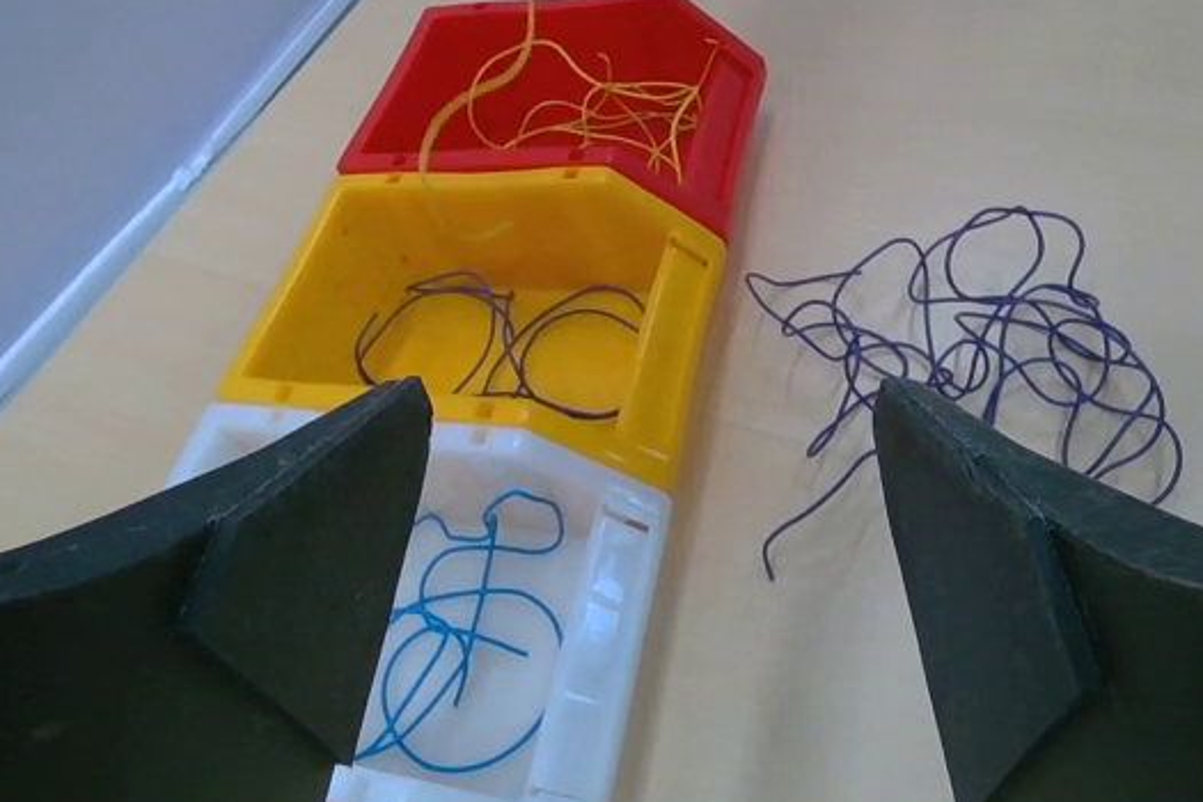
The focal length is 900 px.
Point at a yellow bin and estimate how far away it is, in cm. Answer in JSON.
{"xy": [548, 237], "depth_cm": 40.1}
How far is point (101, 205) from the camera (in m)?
0.547
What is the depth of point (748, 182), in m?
0.456
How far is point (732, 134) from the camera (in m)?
0.426
